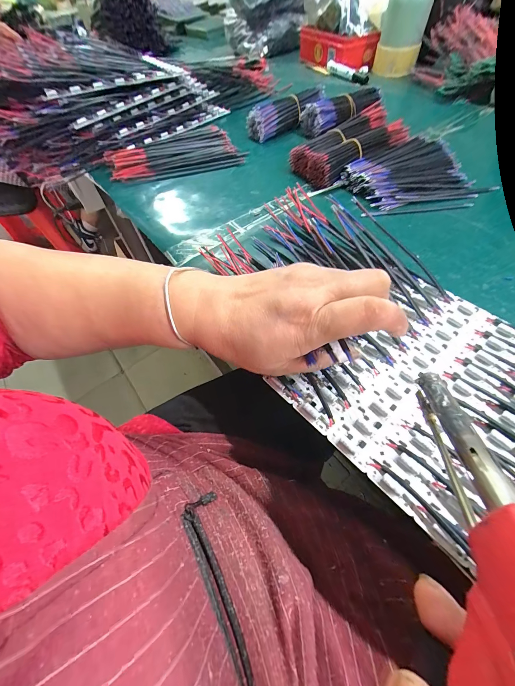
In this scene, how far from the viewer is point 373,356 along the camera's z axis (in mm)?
243

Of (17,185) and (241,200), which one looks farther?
(17,185)

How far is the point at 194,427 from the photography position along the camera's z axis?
32.2 centimetres

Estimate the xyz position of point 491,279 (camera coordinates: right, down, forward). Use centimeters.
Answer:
(24.4, -6.6, 28.9)

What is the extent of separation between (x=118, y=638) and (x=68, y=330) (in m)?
0.192

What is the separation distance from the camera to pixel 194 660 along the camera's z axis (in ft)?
0.413

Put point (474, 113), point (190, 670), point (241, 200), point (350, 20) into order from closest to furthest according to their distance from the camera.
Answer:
point (190, 670)
point (241, 200)
point (474, 113)
point (350, 20)

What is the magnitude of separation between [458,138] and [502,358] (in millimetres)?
462

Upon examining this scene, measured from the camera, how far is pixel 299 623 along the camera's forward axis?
0.202 meters

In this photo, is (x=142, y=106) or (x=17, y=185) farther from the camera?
(x=17, y=185)

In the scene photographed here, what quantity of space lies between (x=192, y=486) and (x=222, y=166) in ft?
1.562

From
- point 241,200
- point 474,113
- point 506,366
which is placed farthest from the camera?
point 474,113

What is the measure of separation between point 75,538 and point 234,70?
0.848 meters

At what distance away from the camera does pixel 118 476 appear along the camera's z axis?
0.496 feet

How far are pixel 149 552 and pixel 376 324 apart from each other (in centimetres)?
17.1

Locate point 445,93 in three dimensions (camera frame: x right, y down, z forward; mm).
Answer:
(379, -502, 558)

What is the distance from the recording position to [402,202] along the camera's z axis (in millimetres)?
371

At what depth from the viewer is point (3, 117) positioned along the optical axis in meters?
0.409

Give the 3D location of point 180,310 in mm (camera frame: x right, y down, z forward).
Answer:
(-58, -24, 209)

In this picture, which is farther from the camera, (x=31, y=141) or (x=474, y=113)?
(x=474, y=113)

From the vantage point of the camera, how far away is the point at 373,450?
20.1cm

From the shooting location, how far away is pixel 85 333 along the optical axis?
21.9 centimetres

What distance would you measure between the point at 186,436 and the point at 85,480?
0.607 feet
